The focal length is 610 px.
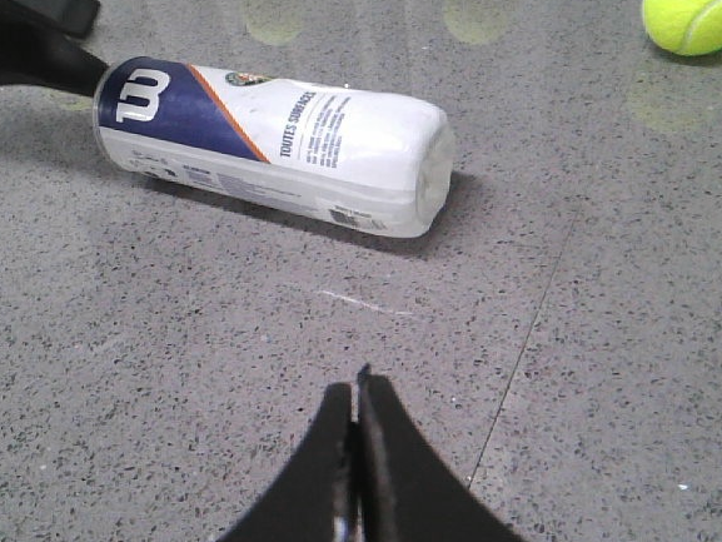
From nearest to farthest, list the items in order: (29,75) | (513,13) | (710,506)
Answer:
(710,506)
(29,75)
(513,13)

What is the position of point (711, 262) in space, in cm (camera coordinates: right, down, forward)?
(17.1, -0.4, 30.7)

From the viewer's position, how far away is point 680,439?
0.824 feet

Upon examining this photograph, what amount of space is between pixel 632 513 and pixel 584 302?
100mm

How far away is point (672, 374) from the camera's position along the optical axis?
270 millimetres

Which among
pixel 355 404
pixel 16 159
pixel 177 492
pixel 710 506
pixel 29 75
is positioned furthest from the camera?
pixel 16 159

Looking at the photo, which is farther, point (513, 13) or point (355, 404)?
point (513, 13)

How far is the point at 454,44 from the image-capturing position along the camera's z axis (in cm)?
47.7

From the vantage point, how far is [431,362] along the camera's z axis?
0.290m

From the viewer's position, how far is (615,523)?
23.4cm

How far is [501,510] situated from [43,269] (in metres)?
0.290

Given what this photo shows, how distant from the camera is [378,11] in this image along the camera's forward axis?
529mm

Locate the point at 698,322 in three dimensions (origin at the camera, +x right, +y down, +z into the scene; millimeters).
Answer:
(153, 23, 285)

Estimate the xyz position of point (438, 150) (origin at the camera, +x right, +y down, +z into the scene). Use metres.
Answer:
(0.039, -0.061, 0.312)

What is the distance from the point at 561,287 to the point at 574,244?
30 millimetres

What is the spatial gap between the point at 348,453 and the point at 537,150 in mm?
327

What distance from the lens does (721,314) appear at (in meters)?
0.287

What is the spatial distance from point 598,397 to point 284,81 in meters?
0.224

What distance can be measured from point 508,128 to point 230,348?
22.5 cm

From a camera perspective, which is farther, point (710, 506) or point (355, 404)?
point (710, 506)

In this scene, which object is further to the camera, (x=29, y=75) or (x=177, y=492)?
(x=29, y=75)

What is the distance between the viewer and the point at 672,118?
382 mm

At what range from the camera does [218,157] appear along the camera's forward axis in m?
0.335
